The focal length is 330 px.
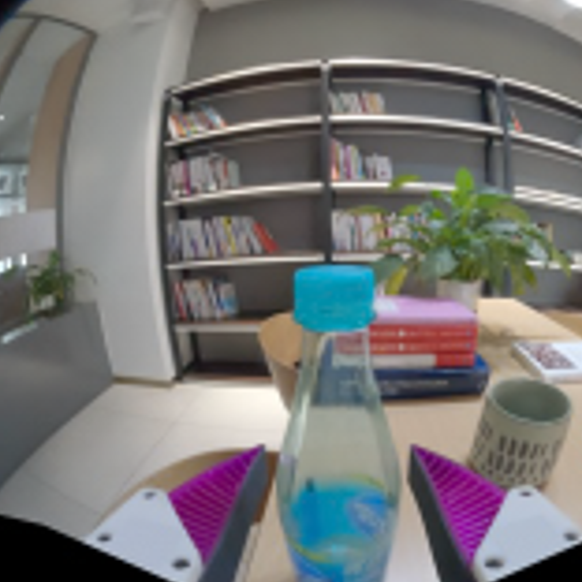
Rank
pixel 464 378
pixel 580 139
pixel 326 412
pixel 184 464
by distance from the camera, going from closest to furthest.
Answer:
pixel 326 412, pixel 184 464, pixel 464 378, pixel 580 139

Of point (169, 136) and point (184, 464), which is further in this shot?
point (169, 136)

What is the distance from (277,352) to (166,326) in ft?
5.02

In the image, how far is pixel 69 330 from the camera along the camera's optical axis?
1.79m

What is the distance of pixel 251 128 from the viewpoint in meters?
1.77

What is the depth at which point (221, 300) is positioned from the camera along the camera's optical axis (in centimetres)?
217.7

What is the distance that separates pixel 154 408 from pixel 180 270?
99.0 centimetres

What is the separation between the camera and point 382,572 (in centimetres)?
12.9

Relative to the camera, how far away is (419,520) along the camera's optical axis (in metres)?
0.21

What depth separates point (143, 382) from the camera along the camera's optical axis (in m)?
2.18

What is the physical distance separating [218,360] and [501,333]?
7.026 ft

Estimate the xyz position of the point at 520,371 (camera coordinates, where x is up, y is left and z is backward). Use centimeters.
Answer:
(-13.6, -40.5, -46.2)

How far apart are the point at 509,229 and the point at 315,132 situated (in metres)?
1.74

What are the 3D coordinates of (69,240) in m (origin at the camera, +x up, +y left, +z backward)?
(0.435, 1.744, -2.060)

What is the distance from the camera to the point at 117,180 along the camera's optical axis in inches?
74.23

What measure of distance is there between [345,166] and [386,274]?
140.1 centimetres

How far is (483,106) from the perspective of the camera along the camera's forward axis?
1.67 m

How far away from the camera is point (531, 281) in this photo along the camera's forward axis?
583mm

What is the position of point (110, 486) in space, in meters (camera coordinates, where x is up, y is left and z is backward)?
(-0.861, 0.886, -1.123)

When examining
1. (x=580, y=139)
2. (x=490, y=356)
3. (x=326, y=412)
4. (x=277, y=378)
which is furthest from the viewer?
(x=580, y=139)

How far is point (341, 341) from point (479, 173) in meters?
2.24

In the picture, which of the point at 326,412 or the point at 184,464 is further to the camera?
the point at 184,464

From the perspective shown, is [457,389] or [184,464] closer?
[184,464]
